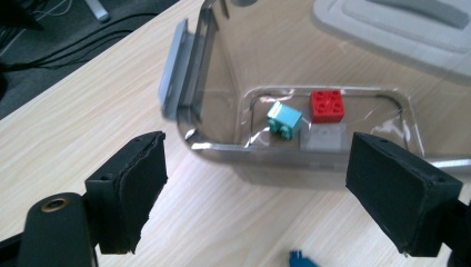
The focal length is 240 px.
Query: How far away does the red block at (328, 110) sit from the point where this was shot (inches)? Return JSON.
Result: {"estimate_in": 10.3}
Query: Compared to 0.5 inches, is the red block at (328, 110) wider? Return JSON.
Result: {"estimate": true}
